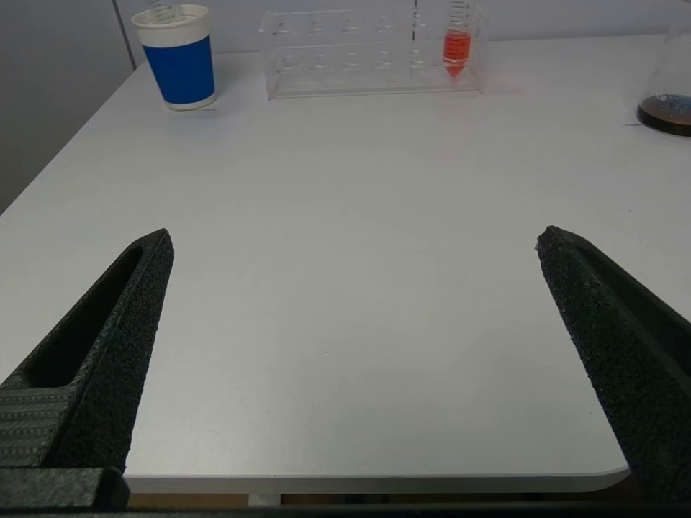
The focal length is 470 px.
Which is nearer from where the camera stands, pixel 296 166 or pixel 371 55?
pixel 296 166

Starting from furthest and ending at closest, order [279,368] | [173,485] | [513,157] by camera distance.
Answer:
[513,157]
[279,368]
[173,485]

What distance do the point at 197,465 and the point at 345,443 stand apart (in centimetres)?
6.9

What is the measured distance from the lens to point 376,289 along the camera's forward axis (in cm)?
29.2

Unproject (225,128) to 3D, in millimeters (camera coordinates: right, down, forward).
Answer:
(-124, -134, 471)

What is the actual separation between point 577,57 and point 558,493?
545 millimetres

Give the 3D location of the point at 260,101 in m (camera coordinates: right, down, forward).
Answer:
(-0.095, -0.176, 0.514)

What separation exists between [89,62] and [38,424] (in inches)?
30.92

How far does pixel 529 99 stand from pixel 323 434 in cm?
42.0

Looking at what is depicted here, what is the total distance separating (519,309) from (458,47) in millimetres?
333

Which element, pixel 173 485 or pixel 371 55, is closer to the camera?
pixel 173 485

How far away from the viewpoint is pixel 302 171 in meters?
0.400

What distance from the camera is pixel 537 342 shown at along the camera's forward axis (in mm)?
259

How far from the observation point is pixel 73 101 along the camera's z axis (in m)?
0.734

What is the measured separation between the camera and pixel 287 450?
0.216 metres

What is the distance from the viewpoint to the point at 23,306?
0.958 ft

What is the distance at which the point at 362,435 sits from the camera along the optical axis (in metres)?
0.220

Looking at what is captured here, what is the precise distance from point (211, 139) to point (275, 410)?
310 mm

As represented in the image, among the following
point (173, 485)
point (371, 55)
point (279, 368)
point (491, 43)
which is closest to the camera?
point (173, 485)

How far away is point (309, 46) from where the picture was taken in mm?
505

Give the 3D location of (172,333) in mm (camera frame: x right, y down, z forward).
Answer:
(-103, 44, 271)

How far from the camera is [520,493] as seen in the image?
21.5cm

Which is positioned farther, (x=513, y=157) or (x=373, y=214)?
(x=513, y=157)
